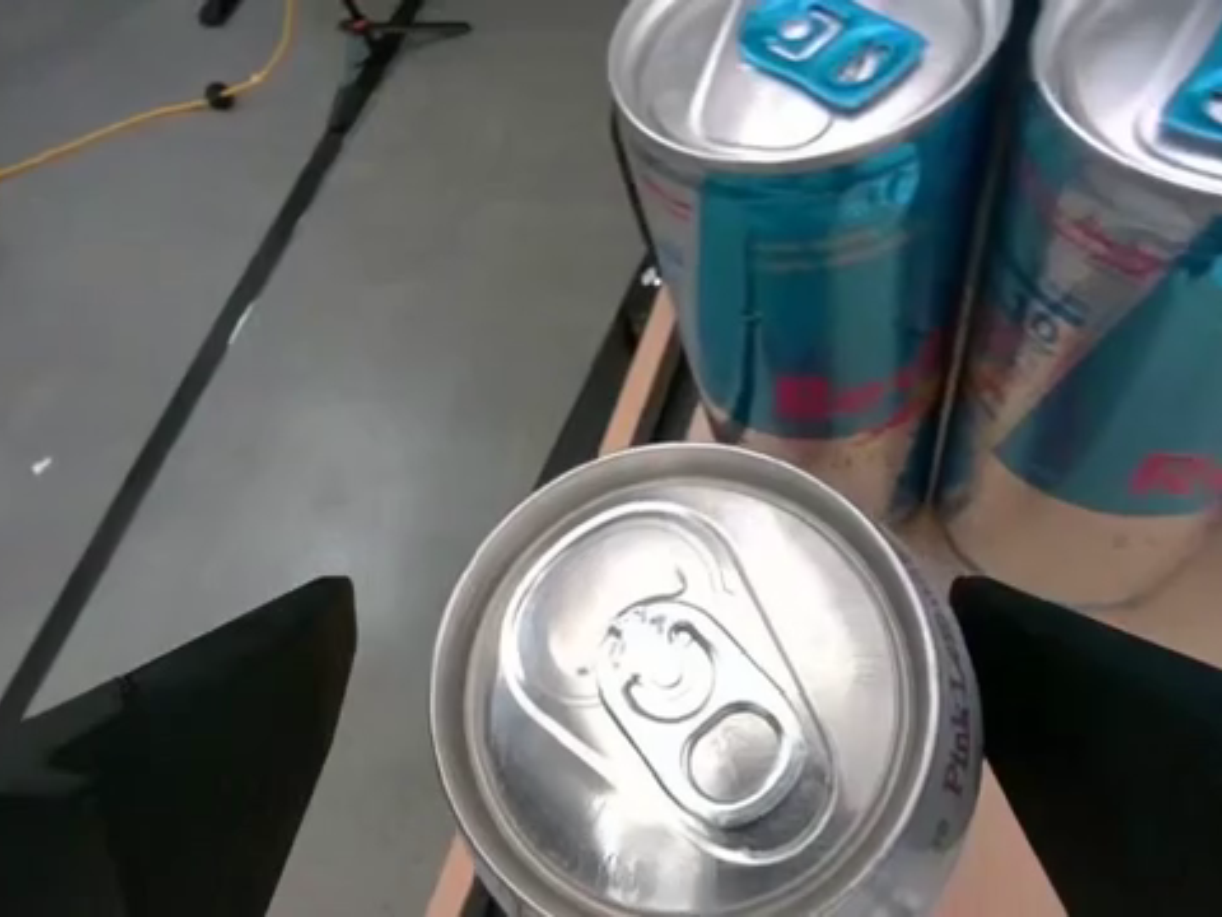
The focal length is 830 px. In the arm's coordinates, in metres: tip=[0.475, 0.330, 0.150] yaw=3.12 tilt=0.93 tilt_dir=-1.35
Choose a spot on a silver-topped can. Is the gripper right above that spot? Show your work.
Silver-topped can: pixel (698, 676)
Where the gripper would land: (641, 610)
Offset right in the image ≈ 0.010 m
Offset up in the image ≈ -0.016 m
Image right, in the arm's axes = (cos(yaw), sin(yaw)) = (cos(3.12), sin(3.12)) = (-1.000, 0.022)
Image up, in the arm's axes = (-sin(yaw), cos(yaw)) = (-0.022, -1.000)
Move = offset right × image right + offset up × image up = 0.010 × (-1.000, 0.022) + (-0.016) × (-0.022, -1.000) = (-0.010, 0.016) m
New position = tip + move = (0.475, 0.330) + (-0.010, 0.016) = (0.465, 0.346) m
Distance to move = √((-0.010)² + 0.016²) = 0.019 m
Lined up (within 0.02 m)? 0.019 < 0.02, so yes
